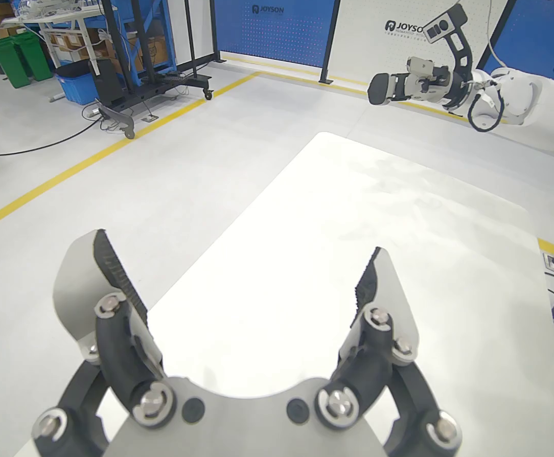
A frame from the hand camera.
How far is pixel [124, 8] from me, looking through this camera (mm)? Approx. 1885 mm.
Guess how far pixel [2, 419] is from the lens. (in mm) Approx. 601 mm.
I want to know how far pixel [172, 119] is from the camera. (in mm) Approx. 2084 mm.
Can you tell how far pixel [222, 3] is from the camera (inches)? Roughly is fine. Approx. 114 in.
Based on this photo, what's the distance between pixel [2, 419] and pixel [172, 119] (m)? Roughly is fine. Approx. 2.18 m.
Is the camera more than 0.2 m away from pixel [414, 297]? Yes.
